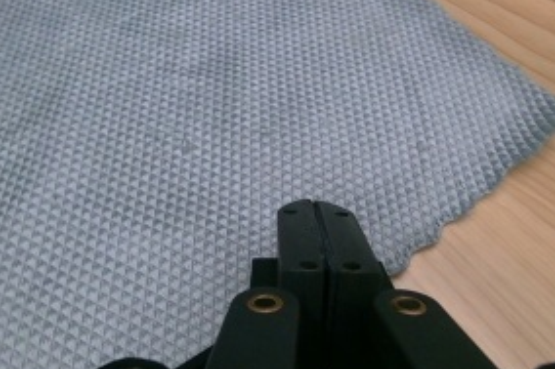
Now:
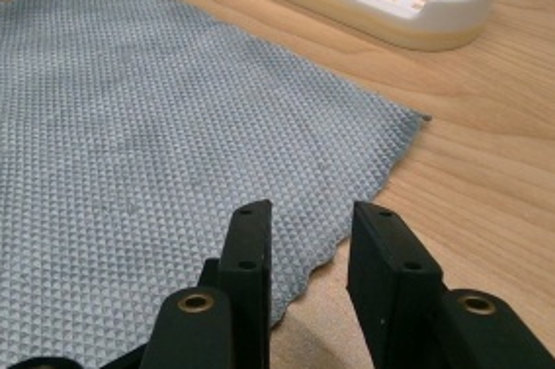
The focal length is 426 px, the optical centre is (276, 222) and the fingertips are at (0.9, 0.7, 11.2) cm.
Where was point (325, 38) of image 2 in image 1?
[539, 13]
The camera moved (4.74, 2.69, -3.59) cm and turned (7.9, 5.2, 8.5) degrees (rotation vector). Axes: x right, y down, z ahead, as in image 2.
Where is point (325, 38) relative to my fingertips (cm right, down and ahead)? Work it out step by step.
In image 1: (539, 13)
Lens distortion: small
With the camera's turn undone = (539, 13) rotated by (-7.9, -5.2, -8.5) degrees = (450, 60)
Disparity in x = 450 − 325 = 125 px
Pixels from centre = 450 − 276 = 174 px
Depth = (focal length × move right − pixels from centre × move ahead) ÷ disparity = (426 × 4.74 − 174 × (-3.59)) ÷ 125 = (2019.24 − (-624.66)) ÷ 125 = 2643.9 ÷ 125 = 21.2 cm
Right of the camera = (x − centre x) × depth ÷ focal length = (325 − 276) × 21.2 ÷ 426 = 2.4 cm
Down from the camera = (y − centre y) × depth ÷ focal length = (38 − 222) × 21.2 ÷ 426 = -9.2 cm
From the fingertips = (right, down, depth) − fingertips = (2.4, -9.2, 21.2) − (0.9, 0.7, 11.2) = (1.5, -9.9, 10.0) cm
Between the fingers? no
